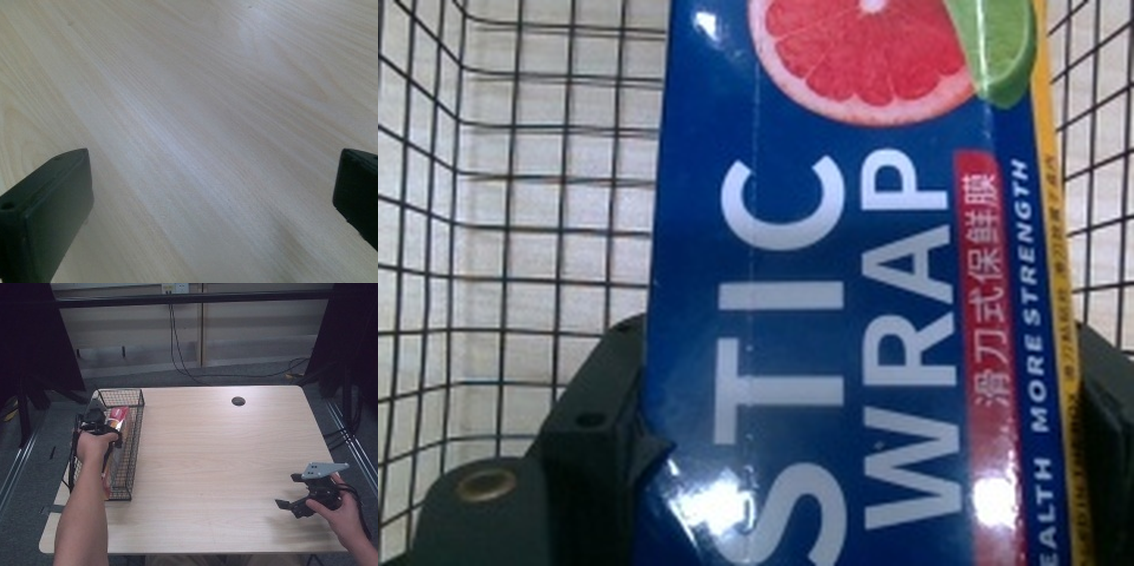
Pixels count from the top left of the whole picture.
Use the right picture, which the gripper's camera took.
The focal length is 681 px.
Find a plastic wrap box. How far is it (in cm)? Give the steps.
Position in the image: (841, 348)
Opposite edges: (648, 315), (1070, 315)
Size in pixels = 1070 − 648 = 422 px
Actual size ≈ 4.7 cm
Distance from the camera = focal length × actual size / size in pixels = 681 × 4.7 / 422 = 7.6 cm
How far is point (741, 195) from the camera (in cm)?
7.8
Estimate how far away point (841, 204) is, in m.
0.077
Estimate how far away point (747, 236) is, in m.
0.077
